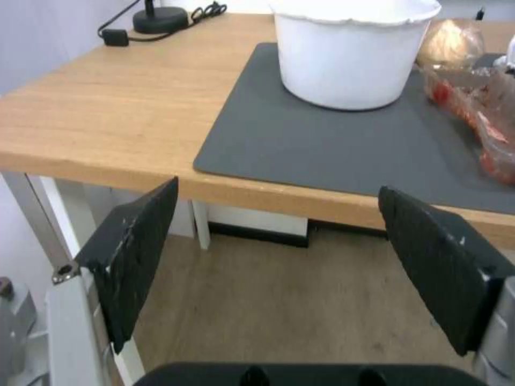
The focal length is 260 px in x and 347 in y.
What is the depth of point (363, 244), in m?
1.246
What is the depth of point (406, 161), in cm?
28.0
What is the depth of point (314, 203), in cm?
25.9
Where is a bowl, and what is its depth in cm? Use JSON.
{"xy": [352, 53], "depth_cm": 30.8}
